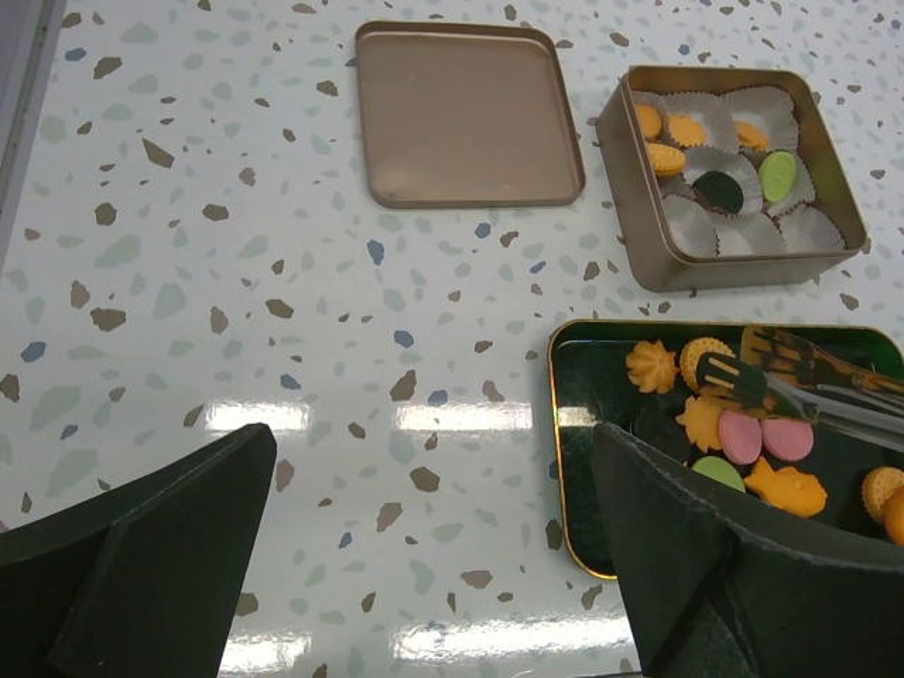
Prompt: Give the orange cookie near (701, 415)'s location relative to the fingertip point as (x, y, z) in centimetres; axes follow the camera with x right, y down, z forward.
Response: (18.7, 2.9, 25.9)

